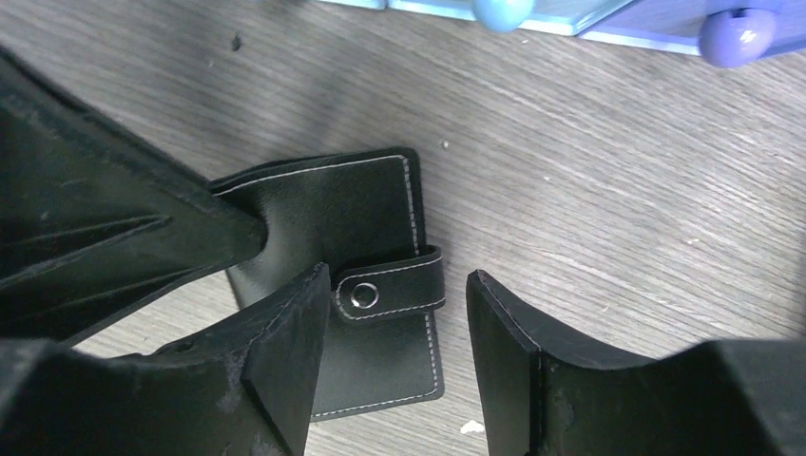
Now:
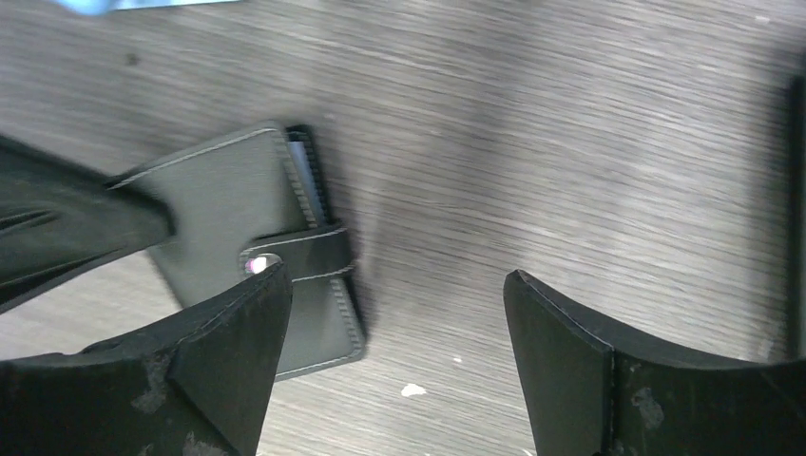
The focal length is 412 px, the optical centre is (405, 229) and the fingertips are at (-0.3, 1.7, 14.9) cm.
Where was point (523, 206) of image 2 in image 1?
[611, 259]
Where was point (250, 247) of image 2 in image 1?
[349, 275]
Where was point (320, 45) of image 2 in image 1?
[452, 72]
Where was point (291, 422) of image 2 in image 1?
[331, 454]
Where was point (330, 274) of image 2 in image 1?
[421, 306]
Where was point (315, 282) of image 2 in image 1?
[406, 314]
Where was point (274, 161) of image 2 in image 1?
[394, 185]
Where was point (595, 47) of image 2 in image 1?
[702, 125]
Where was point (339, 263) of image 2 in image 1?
[432, 296]
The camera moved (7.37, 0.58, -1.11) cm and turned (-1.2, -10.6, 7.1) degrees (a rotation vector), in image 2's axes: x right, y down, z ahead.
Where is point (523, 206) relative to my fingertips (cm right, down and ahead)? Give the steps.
Same point in image 1: (611, 259)
Lens distortion: small
Corrected for the turn = (611, 259) rotated by (1.2, 10.6, -7.1) degrees = (719, 220)
Shift in x = 719 - 523 = 196 px
Pixels from centre = 719 - 405 = 314 px
Depth = (focal length * move right - pixels from centre * move ahead) / shift = (412 * 7.37 - 314 * (-1.11)) / 196 = (3036.44 - (-348.54)) / 196 = 3384.98 / 196 = 17.3 cm
Right of the camera = (x - centre x) * depth / focal length = (523 - 405) * 17.3 / 412 = 5.0 cm
Down from the camera = (y - centre y) * depth / focal length = (206 - 229) * 17.3 / 412 = -1.0 cm
Offset = (right, down, depth) - fingertips = (5.0, -1.0, 17.3) - (-0.3, 1.7, 14.9) = (5.3, -2.7, 2.4) cm
Is that point where the fingertips would close? no
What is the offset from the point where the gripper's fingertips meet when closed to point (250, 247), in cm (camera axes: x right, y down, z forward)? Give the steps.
Same point in image 1: (349, 275)
Lens distortion: small
Corrected for the turn = (349, 275) rotated by (1.2, 10.6, -7.1) degrees = (431, 268)
Shift in x = 431 - 250 = 181 px
Pixels from centre = 431 - 405 = 26 px
Depth = (focal length * move right - pixels from centre * move ahead) / shift = (412 * 7.37 - 26 * (-1.11)) / 181 = (3036.44 - (-28.86)) / 181 = 3065.3 / 181 = 16.9 cm
Right of the camera = (x - centre x) * depth / focal length = (250 - 405) * 16.9 / 412 = -6.4 cm
Down from the camera = (y - centre y) * depth / focal length = (247 - 229) * 16.9 / 412 = 0.7 cm
Offset = (right, down, depth) - fingertips = (-6.4, 0.7, 16.9) - (-0.3, 1.7, 14.9) = (-6.1, -1.0, 2.0) cm
Is that point where the fingertips would close? no
